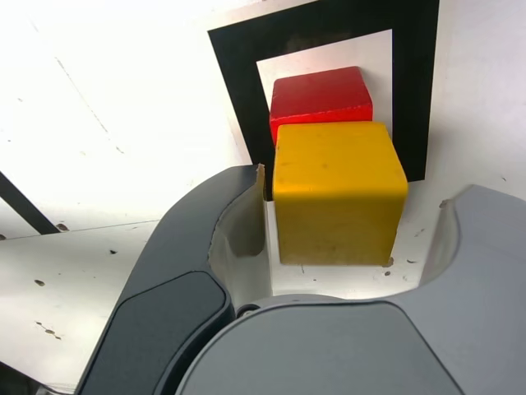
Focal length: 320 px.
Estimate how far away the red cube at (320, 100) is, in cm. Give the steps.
Physical size ≈ 4.1 cm
Endpoints: (269, 113), (368, 89)
Size in pixels = sqrt((368 - 269)^2 + (113 - 89)^2) = 102 px
Distance = focal length * physical size / size in pixels = 320 * 4.1 / 102 = 12.9 cm
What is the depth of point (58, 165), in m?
0.207
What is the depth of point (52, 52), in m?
0.158
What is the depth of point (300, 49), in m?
0.147
